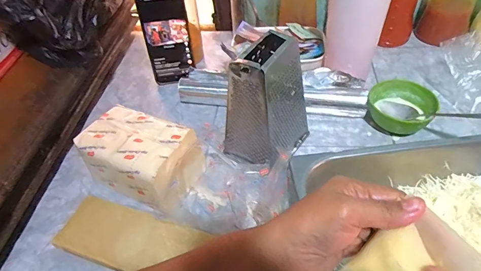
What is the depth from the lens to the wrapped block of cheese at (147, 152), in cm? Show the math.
Edge pixels: (82, 130), (198, 178)
True span across the line of sight ≈ 16.7 cm
Span in pixels = √((198 − 82)² + (178 − 130)²) = 126 px
Focal length ≈ 330 px
Depth = focal length × true span ÷ span in pixels = 330 × 16.7 ÷ 126 = 43.7 cm
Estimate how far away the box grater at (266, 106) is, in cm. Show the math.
Edge pixels: (272, 30), (265, 163)
True span across the line of sight ≈ 17.6 cm
Span in pixels = √((272 − 265)² + (163 − 30)²) = 133 px
Depth = focal length × true span ÷ span in pixels = 330 × 17.6 ÷ 133 = 43.7 cm
